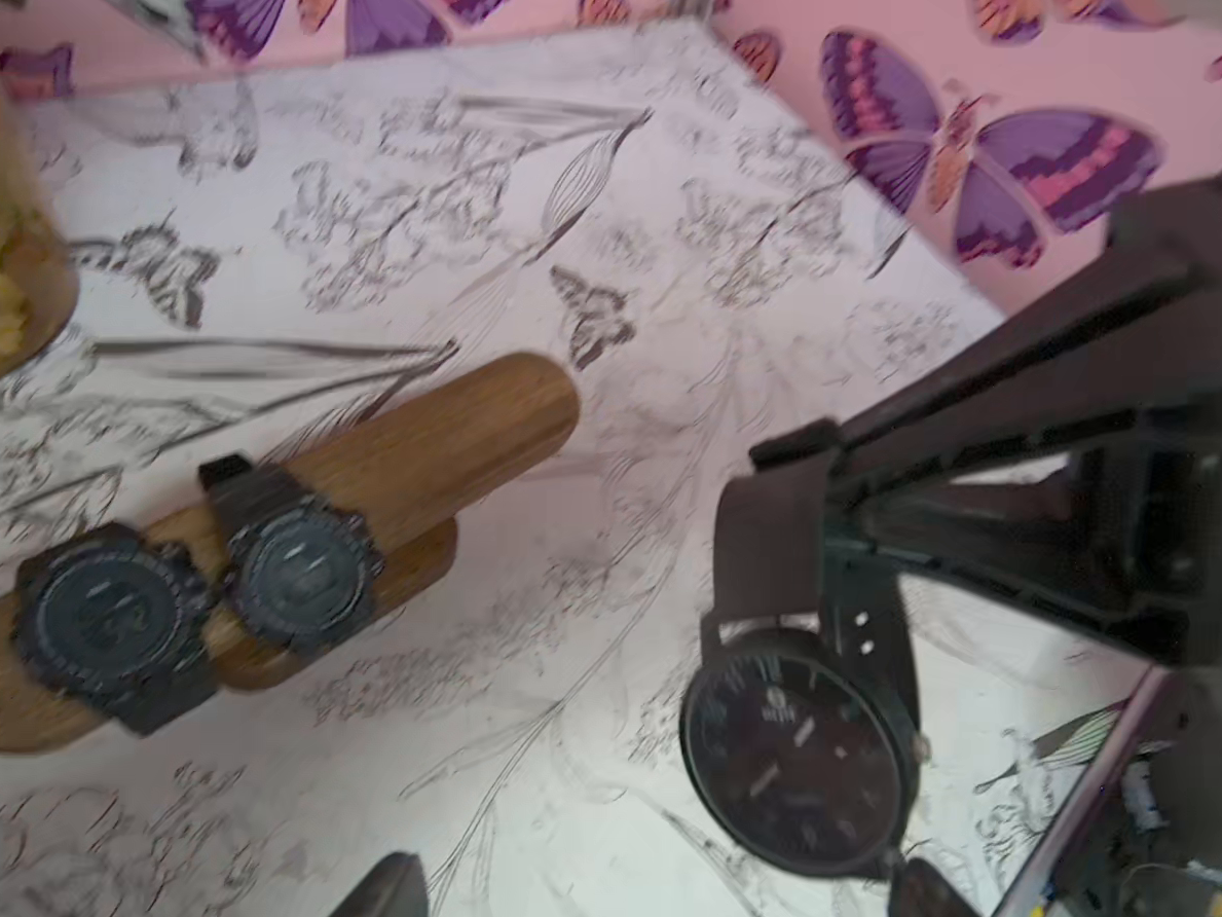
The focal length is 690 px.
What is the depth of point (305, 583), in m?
0.26
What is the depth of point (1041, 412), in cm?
12.0
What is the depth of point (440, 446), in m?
0.31
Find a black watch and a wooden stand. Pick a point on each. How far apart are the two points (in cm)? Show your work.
Black watch: at (114, 599), depth: about 22.7 cm
Wooden stand: at (464, 436), depth: about 31.2 cm
Offset across the image: about 10.7 cm
Depth offset = 31.2 - 22.7 = 8.5 cm
Distance = sqrt(offset across the image^2 + depth offset^2) = sqrt(10.7^2 + 8.5^2) = 13.7 cm
